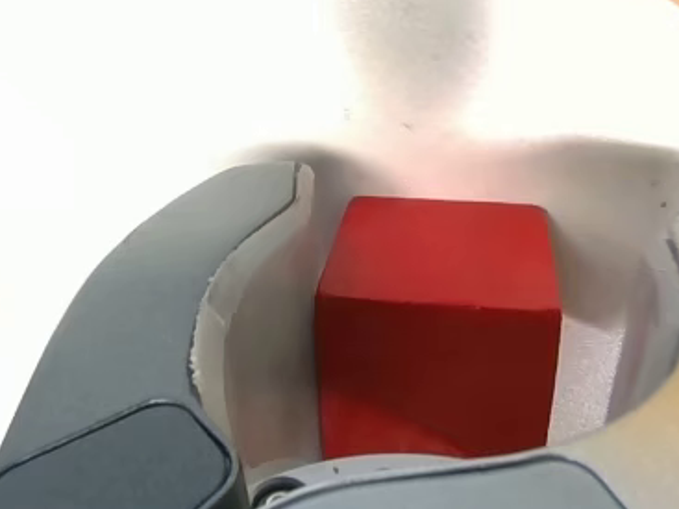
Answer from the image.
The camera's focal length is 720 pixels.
closer: the matte red cube at (435,332) or the point at (24,306) - the matte red cube at (435,332)
the matte red cube at (435,332) / the point at (135,215) distance - 8.4 cm
camera distance difference the point at (598,219) vs the point at (459,424) - 2.6 cm
the point at (206,141) depth from viewpoint - 15.6 cm
the point at (583,126) z distance from camera - 14.1 cm
